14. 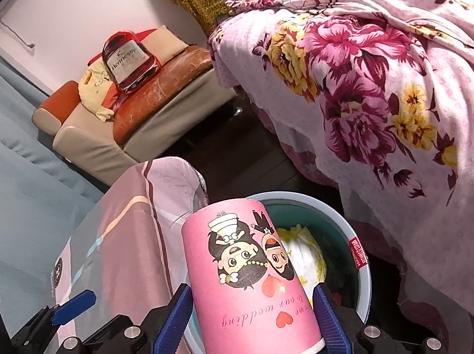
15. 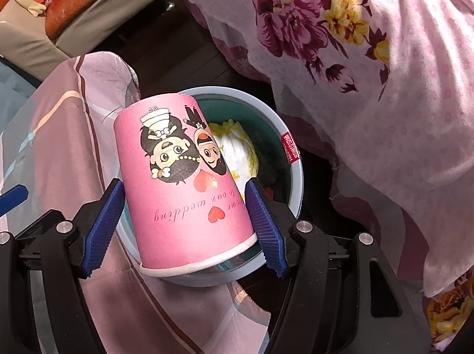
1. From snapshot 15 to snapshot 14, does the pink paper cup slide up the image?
No
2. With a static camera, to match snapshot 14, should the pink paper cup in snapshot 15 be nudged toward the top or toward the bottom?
Toward the bottom
